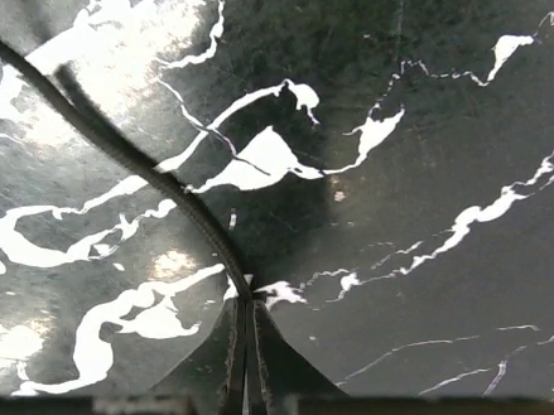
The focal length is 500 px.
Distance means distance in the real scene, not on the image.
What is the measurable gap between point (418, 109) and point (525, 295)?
7.1cm

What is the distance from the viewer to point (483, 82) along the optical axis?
121mm

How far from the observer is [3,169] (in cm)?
12.6

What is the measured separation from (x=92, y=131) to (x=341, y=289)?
0.270 ft

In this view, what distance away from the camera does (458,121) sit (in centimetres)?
12.5

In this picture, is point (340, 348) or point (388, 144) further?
point (340, 348)

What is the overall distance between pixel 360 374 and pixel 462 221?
0.205 feet

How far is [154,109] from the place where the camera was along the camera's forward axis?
121 mm

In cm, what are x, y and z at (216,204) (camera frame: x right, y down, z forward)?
(-1.6, -0.1, 13.3)

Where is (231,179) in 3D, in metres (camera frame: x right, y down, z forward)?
(-0.012, -0.007, 0.130)

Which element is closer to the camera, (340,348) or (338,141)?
(338,141)

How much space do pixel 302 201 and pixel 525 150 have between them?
0.058 metres

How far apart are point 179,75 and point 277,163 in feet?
0.106

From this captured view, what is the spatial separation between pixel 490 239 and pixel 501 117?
3.5cm

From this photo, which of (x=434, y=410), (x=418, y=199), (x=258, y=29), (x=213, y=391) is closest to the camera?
(x=434, y=410)

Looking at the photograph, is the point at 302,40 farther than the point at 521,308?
No

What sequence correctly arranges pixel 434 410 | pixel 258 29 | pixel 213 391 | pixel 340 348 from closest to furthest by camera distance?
pixel 434 410 → pixel 213 391 → pixel 258 29 → pixel 340 348

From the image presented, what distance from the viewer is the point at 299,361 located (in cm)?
9.2

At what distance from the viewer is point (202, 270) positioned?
0.143 metres

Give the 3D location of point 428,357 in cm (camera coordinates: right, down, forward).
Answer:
(5.0, 5.0, 16.2)

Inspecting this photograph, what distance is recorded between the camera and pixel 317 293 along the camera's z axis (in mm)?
148

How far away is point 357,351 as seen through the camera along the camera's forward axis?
160mm

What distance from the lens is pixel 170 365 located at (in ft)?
0.291
